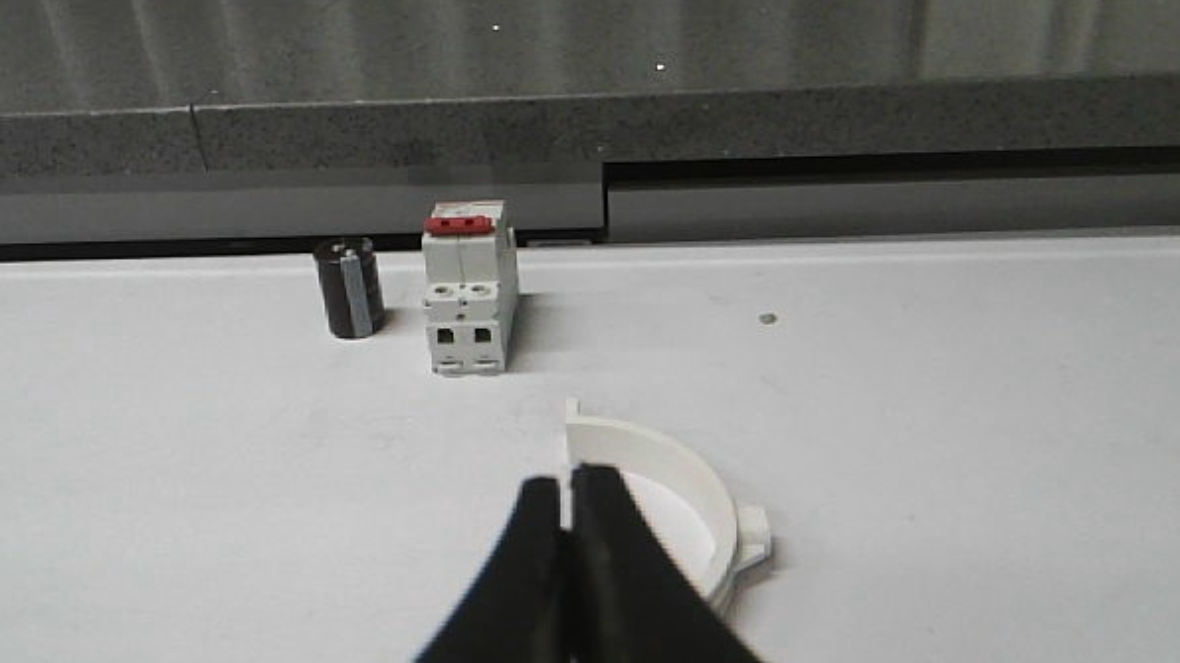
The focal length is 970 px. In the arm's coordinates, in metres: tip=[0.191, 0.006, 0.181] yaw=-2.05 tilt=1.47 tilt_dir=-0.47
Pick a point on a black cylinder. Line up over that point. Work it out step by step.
Black cylinder: pixel (349, 287)
Where the gripper would land: below the picture
Error right in the picture ~ -0.123 m
Error up in the picture ~ 0.350 m
Picture right, in the arm's axes = (cos(yaw), sin(yaw)) = (cos(-2.05), sin(-2.05)) = (-0.461, -0.887)
Picture up, in the arm's axes = (-sin(yaw), cos(yaw)) = (0.887, -0.461)
Move = error right * picture right + error up * picture up = -0.123 * (-0.461, -0.887) + 0.350 * (0.887, -0.461) = (0.367, -0.052) m
Target = tip + move = (0.191, 0.006) + (0.367, -0.052) = (0.558, -0.046) m
Distance to move = sqrt(0.367**2 + (-0.052)**2) = 0.371 m
Lined up before moving (within 0.02 m)? 0.371 >= 0.02, so no
